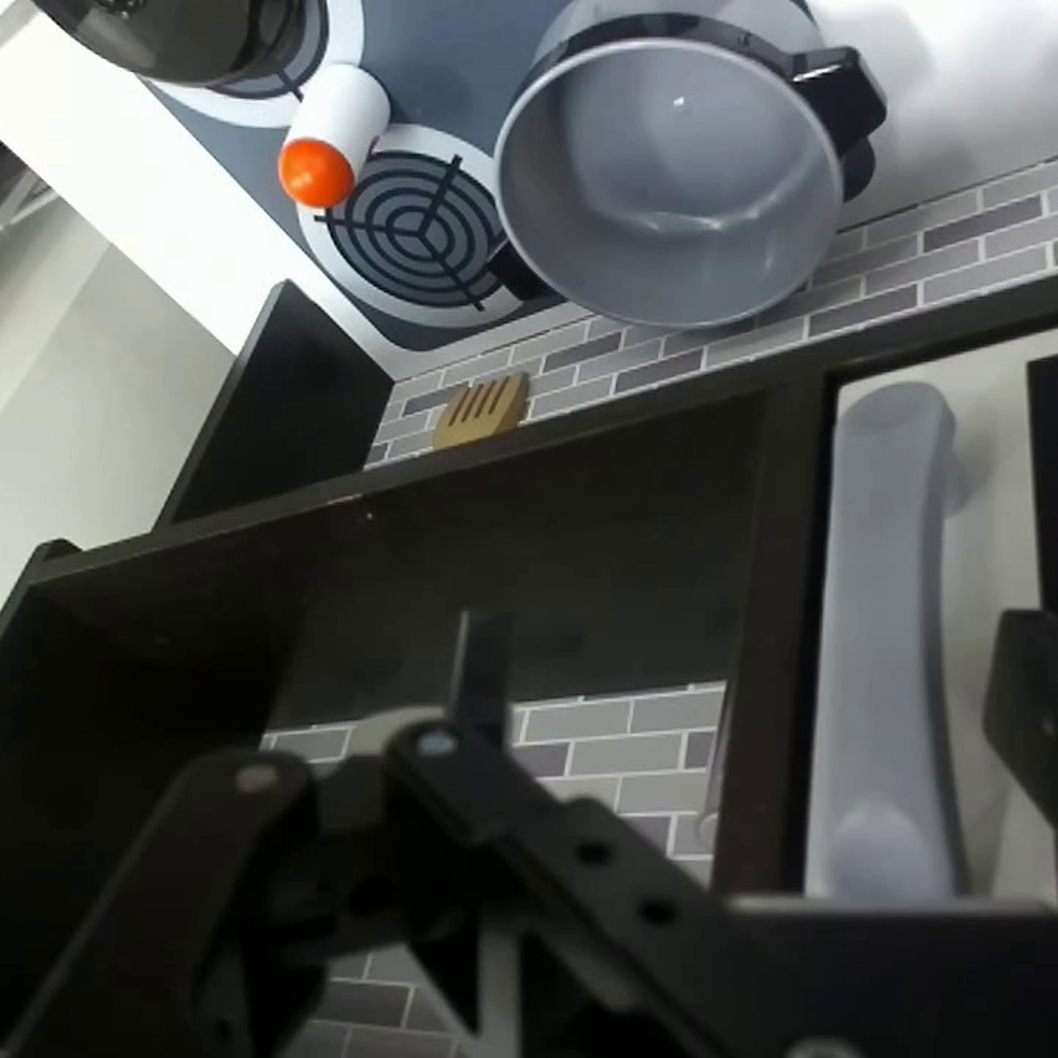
| the orange-capped shaker camera range | 0.42 metres |
| the orange-capped shaker grasp width | 0.03 metres |
